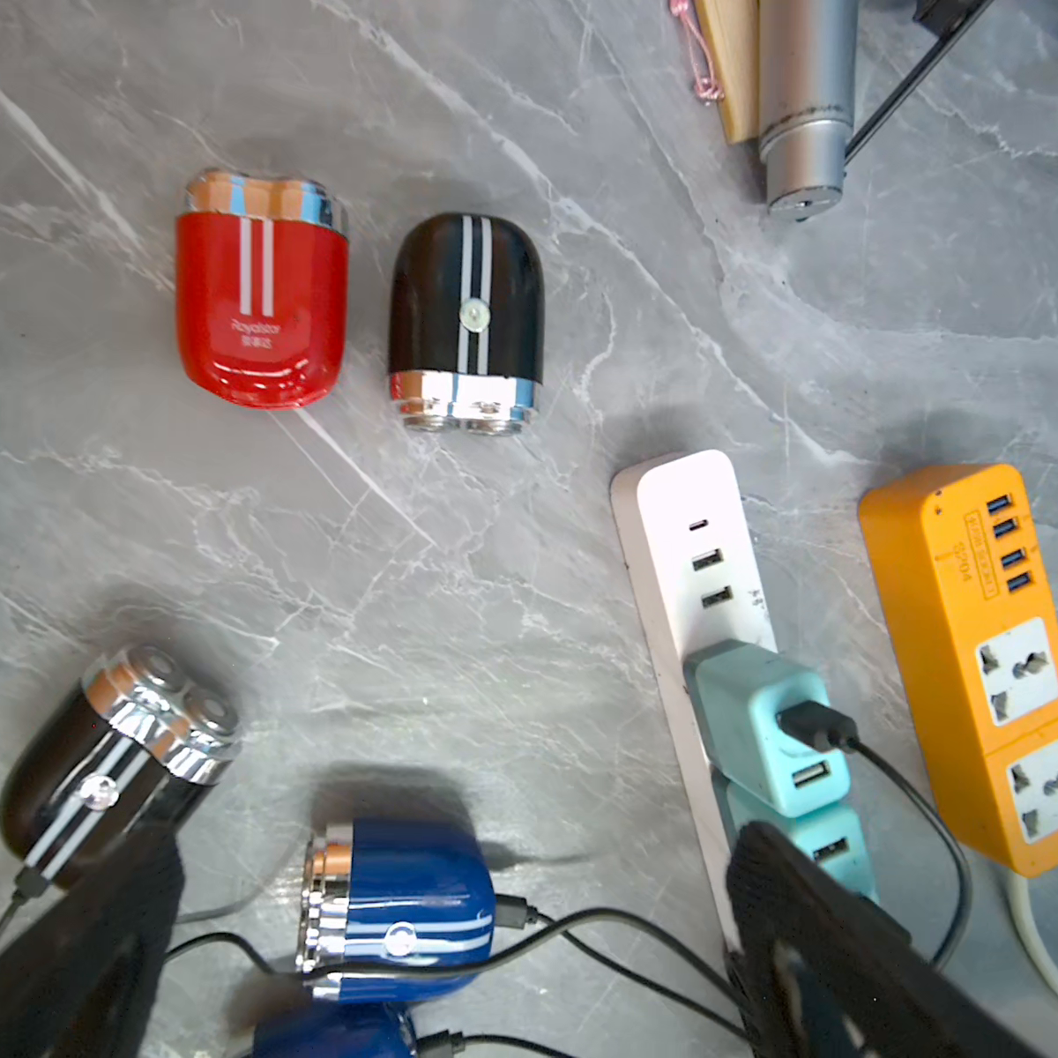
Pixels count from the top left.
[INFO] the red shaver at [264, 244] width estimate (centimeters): 5
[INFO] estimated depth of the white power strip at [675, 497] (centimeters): 22
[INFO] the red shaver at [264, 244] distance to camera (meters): 0.19
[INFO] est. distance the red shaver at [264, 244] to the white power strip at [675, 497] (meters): 0.16
